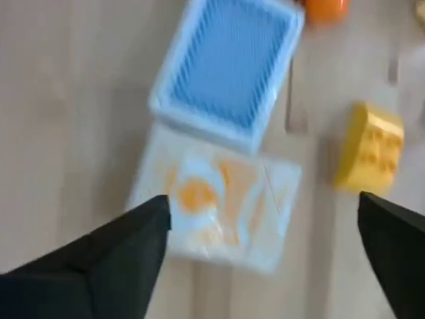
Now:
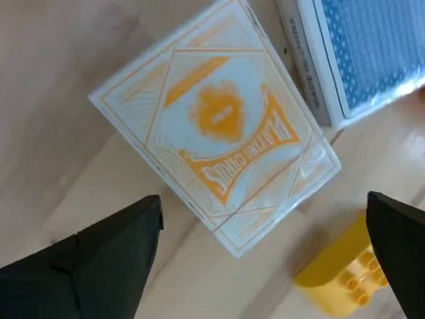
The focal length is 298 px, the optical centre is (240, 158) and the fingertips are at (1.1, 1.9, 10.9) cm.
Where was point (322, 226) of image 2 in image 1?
[327, 133]
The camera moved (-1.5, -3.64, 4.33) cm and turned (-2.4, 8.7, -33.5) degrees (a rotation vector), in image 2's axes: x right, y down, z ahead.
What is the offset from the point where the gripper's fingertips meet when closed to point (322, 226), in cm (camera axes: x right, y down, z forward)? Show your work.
Match in image 1: (327, 133)
Lens distortion: small
Corrected for the turn = (327, 133) rotated by (2.4, -8.7, 33.5) degrees = (285, 160)
Parallax in y = 160 - 226 = -66 px
Pixels from centre = 160 - 158 = 2 px
Depth = (focal length * move down - pixels from centre * move ahead) / parallax = (298 * (-3.64) - 2 * 4.33) / (-66) = (-1084.72 - 8.66) / (-66) = -1093.38 / (-66) = 16.6 cm
Right of the camera = (x - centre x) * depth / focal length = (322 - 240) * 16.6 / 298 = 4.6 cm
Down from the camera = (y - centre y) * depth / focal length = (226 - 158) * 16.6 / 298 = 3.8 cm
From the fingertips = (right, down, depth) - fingertips = (4.6, 3.8, 16.6) - (1.1, 1.9, 10.9) = (3.5, 1.9, 5.7) cm
Between the fingers? no
